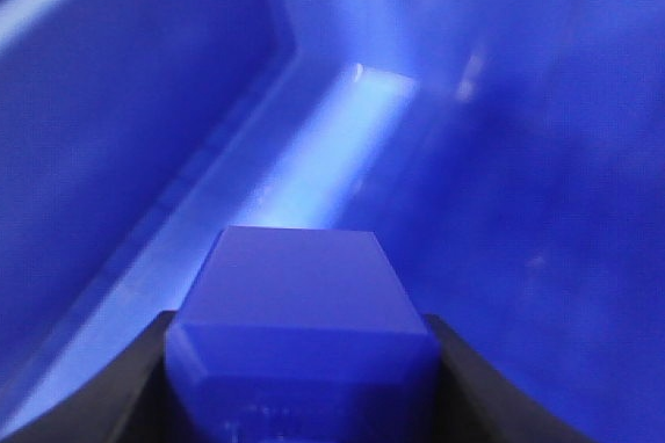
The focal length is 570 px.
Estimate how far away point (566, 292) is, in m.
0.34
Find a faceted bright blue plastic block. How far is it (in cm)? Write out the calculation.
Location: (303, 353)
Opposite edges: (167, 368), (436, 366)
Size in pixels = √((436 − 167)² + (368 − 366)²) = 269 px
True size ≈ 4.3 cm
Depth = focal length × true size / size in pixels = 570 × 4.3 / 269 = 9.1 cm
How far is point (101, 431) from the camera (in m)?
0.07
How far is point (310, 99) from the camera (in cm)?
44.8
